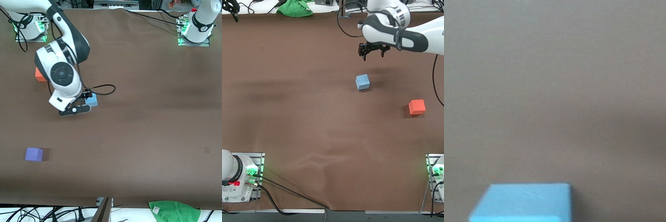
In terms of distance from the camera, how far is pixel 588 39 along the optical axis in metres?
0.294

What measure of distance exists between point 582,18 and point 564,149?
98 mm

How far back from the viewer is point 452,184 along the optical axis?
32.7 cm

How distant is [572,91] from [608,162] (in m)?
0.061

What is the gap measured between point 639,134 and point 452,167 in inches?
5.81

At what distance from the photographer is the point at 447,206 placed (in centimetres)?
33.2

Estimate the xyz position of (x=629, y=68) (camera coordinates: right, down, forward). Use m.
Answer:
(0.055, -0.031, 0.294)

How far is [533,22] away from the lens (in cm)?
29.6

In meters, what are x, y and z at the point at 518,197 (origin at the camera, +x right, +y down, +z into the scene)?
(-0.027, 0.064, 0.298)

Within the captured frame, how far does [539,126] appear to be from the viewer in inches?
12.23

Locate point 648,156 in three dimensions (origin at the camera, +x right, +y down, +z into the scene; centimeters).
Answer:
(7.3, 3.5, 30.5)

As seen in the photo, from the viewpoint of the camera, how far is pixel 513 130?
0.313 metres

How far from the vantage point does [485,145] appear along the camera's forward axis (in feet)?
1.044

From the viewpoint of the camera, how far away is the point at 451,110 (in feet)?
1.035

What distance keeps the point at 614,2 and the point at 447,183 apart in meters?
0.188

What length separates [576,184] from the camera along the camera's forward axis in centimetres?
31.6
